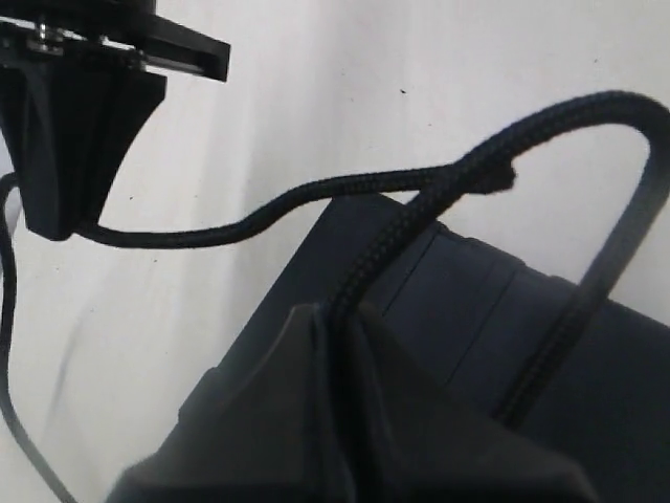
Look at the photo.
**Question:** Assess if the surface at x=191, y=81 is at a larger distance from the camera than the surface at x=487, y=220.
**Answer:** yes

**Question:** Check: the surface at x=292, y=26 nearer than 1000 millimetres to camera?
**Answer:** yes

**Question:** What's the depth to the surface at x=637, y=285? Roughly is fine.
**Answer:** Estimated at 243 millimetres.

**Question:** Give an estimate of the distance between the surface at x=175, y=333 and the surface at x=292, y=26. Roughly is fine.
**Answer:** Looks like 259 millimetres.

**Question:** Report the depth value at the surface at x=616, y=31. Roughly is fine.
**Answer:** The surface at x=616, y=31 sits about 303 millimetres away.

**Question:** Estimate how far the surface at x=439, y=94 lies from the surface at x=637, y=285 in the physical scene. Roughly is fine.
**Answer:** My estimate is 164 millimetres.

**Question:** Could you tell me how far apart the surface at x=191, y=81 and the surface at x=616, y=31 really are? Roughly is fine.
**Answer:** roughly 324 millimetres

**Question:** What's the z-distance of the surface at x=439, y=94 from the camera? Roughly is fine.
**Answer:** I'd say 336 millimetres.

